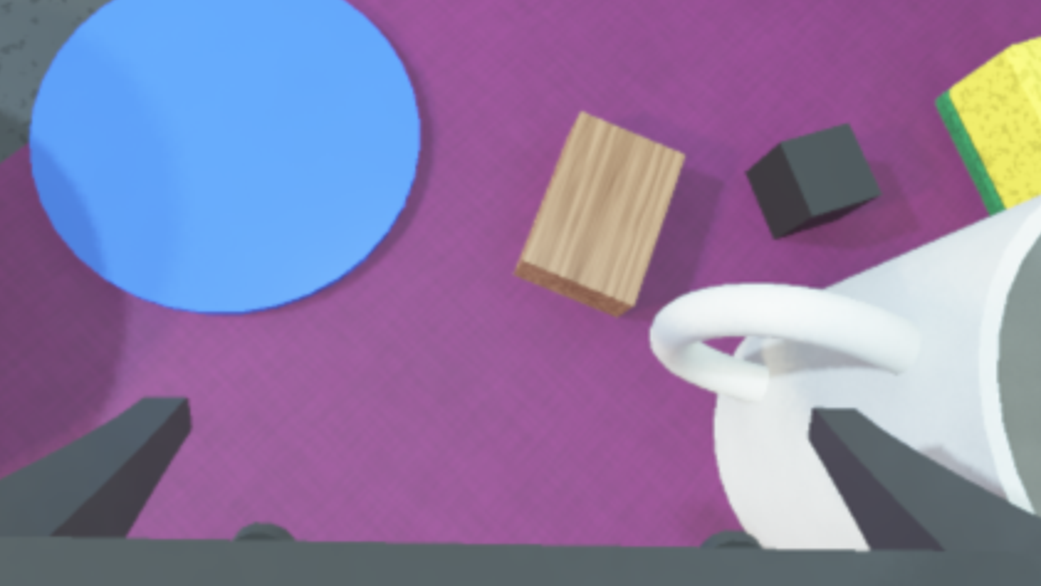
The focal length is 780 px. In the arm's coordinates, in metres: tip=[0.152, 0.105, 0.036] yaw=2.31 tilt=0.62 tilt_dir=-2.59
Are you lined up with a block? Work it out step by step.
Block: at (599, 216)
Going straight down, the gripper lands at: (447, 446)
Offset right in the picture ≈ 0.038 m
Offset up in the picture ≈ 0.061 m
Picture right, in the arm's axes = (cos(yaw), sin(yaw)) = (cos(2.31), sin(2.31)) = (-0.674, 0.739)
Picture up, in the arm's axes = (-sin(yaw), cos(yaw)) = (-0.739, -0.674)
Move = offset right · picture right + offset up · picture up = 0.038 · (-0.674, 0.739) + 0.061 · (-0.739, -0.674) = (-0.071, -0.013) m
Goal = tip + move = (0.152, 0.105) + (-0.071, -0.013) = (0.081, 0.092) m
Distance to move = √((-0.071)² + (-0.013)²) = 0.072 m
Lined up (within 0.02 m)? 0.072 ≥ 0.02, so no
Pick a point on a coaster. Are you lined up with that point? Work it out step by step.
Coaster: at (226, 139)
Going straight down, the gripper lands at: (447, 446)
Offset right in the picture ≈ -0.065 m
Offset up in the picture ≈ 0.082 m
Picture right, in the arm's axes = (cos(yaw), sin(yaw)) = (cos(2.31), sin(2.31)) = (-0.674, 0.739)
Picture up, in the arm's axes = (-sin(yaw), cos(yaw)) = (-0.739, -0.674)
Move = offset right · picture right + offset up · picture up = -0.065 · (-0.674, 0.739) + 0.082 · (-0.739, -0.674) = (-0.017, -0.103) m
Goal = tip + move = (0.152, 0.105) + (-0.017, -0.103) = (0.135, 0.002) m
Distance to move = √((-0.017)² + (-0.103)²) = 0.104 m
Lined up (within 0.02 m)? 0.104 ≥ 0.02, so no
